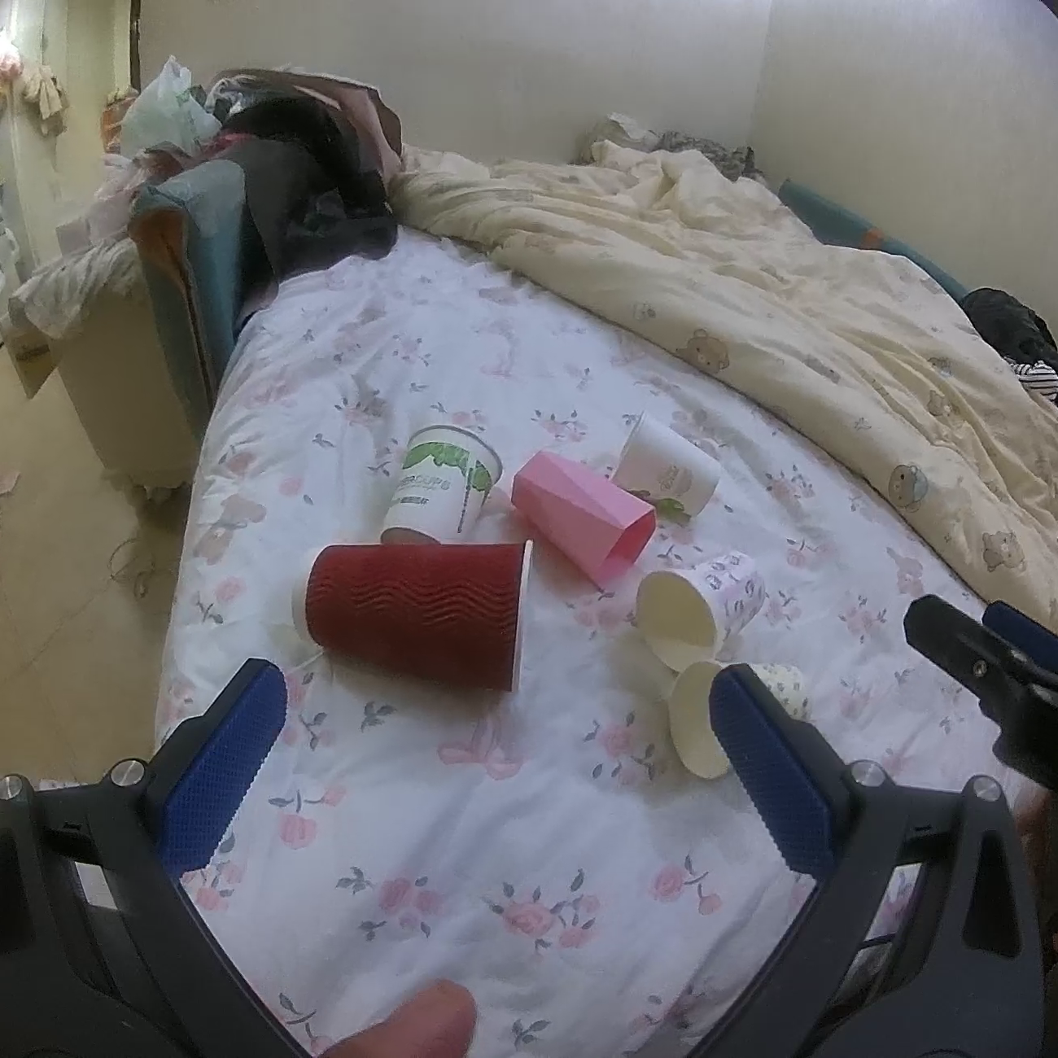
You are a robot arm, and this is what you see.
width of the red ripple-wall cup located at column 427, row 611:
71 mm.
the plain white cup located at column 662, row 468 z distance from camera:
381 mm.
